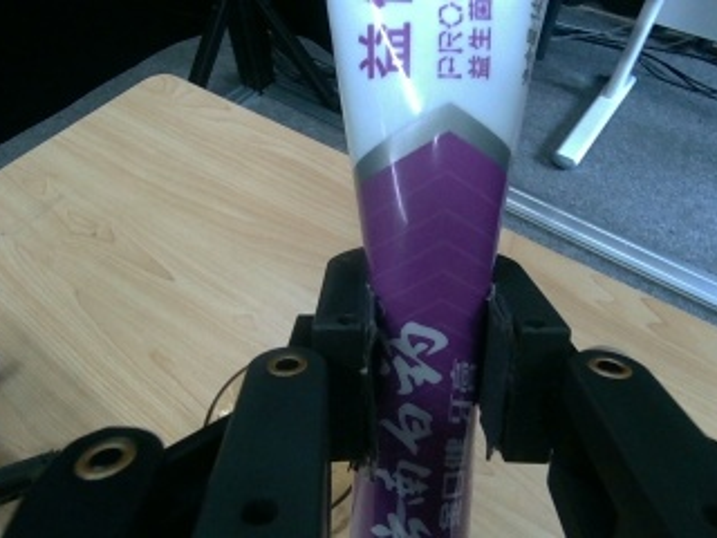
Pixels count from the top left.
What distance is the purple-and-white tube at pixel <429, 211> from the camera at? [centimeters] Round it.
That's 8 cm.

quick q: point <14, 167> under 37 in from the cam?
yep

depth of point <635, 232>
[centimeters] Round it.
I'd estimate 117 cm.

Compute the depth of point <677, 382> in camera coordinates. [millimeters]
I'd say 331 mm.

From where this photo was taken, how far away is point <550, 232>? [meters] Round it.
About 1.19 m.

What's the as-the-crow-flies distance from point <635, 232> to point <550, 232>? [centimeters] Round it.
Best guess: 21 cm.

